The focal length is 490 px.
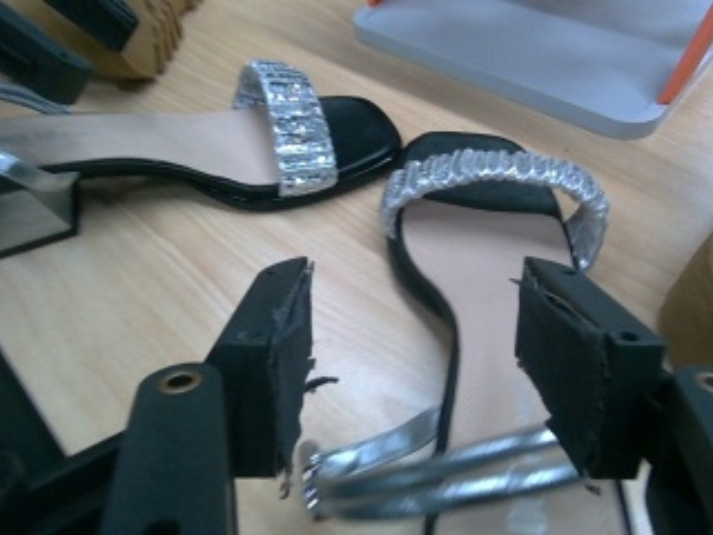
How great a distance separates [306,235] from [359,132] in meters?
0.069

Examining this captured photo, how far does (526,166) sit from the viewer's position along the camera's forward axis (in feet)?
0.669

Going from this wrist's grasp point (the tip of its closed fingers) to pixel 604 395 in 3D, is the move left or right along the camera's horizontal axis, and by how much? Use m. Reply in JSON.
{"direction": "right", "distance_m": 0.024}

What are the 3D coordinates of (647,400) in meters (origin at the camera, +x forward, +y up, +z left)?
(0.069, -0.019, -0.043)

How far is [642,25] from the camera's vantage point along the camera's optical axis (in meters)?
0.347

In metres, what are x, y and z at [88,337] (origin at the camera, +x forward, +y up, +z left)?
(0.229, -0.033, 0.125)

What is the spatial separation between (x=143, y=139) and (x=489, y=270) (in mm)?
197

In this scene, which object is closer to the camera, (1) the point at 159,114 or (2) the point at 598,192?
(2) the point at 598,192

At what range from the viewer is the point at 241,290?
0.781 feet

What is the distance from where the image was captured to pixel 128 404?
0.206 meters

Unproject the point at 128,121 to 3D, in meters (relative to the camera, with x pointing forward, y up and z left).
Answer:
(0.275, 0.082, 0.128)

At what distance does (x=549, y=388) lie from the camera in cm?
8.7

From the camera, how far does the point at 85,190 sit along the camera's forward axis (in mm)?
295

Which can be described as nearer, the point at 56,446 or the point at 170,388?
the point at 170,388

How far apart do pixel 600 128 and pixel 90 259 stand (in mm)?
300

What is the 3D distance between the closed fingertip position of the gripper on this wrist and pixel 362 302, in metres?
0.117

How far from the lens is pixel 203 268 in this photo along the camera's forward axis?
0.816ft

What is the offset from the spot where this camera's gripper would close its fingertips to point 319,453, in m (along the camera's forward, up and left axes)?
(0.071, -0.064, 0.026)

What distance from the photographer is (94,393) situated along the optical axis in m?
0.211

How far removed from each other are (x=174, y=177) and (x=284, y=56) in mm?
164

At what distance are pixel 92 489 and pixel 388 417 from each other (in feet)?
0.458

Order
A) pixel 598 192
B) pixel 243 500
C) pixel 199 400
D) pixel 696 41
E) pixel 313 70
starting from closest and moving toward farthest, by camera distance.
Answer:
pixel 199 400 → pixel 243 500 → pixel 598 192 → pixel 696 41 → pixel 313 70

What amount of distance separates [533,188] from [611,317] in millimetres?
177

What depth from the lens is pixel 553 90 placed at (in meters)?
0.302

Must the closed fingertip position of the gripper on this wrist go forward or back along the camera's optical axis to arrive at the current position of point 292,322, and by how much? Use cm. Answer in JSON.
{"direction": "back", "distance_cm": 2.8}

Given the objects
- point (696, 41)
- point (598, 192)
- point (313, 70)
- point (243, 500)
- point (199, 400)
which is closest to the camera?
point (199, 400)

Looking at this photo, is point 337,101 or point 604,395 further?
point 337,101
